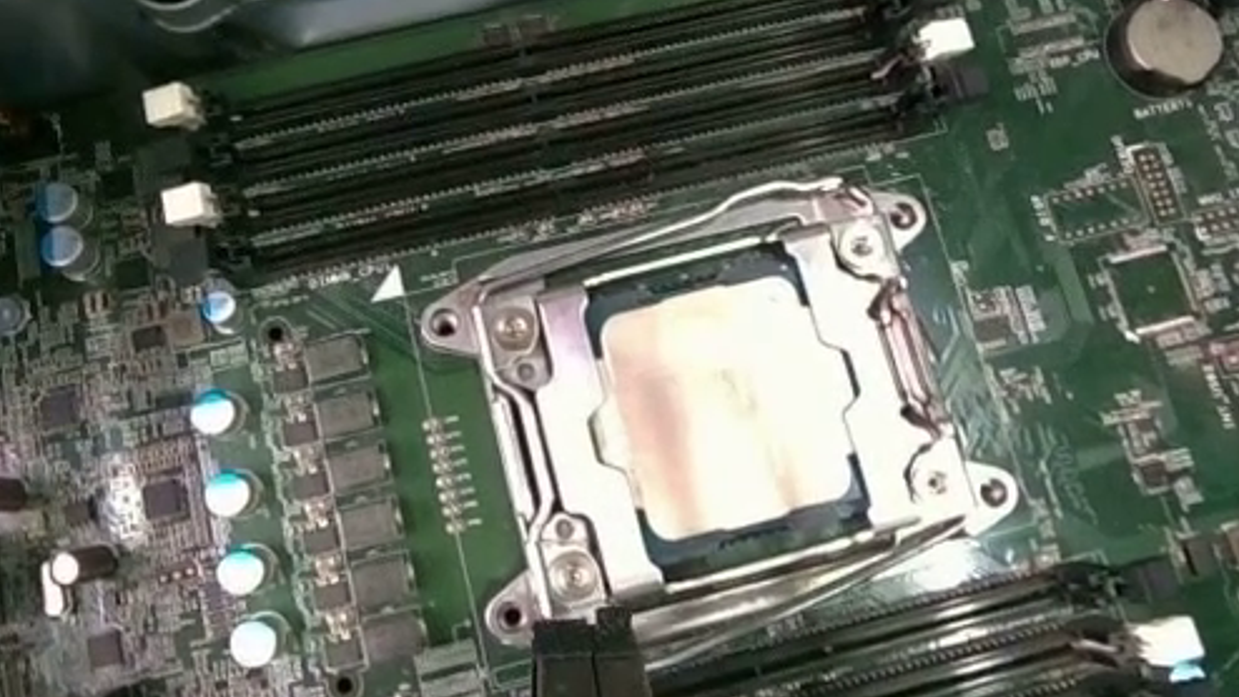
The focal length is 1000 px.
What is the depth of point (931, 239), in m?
0.199
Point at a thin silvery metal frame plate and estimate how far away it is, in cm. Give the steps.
Location: (517, 319)
Endpoints: (506, 467), (923, 349)
Span in the image = sqrt((923 - 506)^2 + (467 - 349)^2) = 433 px
Actual span ≈ 8.2 cm
Distance from the camera = focal length * actual span / span in the image = 1000 * 8.2 / 433 = 18.9 cm
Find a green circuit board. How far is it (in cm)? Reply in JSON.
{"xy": [1119, 239], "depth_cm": 20.0}
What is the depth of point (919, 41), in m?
0.191
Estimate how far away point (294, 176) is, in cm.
19.8
